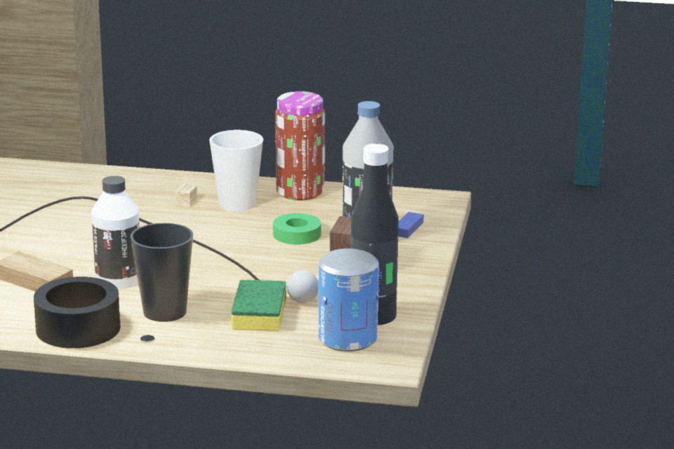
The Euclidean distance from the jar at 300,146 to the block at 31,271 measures 1.5 feet.
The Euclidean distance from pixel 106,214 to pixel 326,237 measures 1.1 feet.
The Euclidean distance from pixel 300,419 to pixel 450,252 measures 4.7 feet.
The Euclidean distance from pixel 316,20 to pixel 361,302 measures 14.4 feet.
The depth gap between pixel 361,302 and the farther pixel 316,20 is 14.1 feet.
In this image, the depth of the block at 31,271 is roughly 7.6 feet.
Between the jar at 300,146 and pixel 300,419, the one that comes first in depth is the jar at 300,146.
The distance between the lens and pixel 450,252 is 8.0 feet.
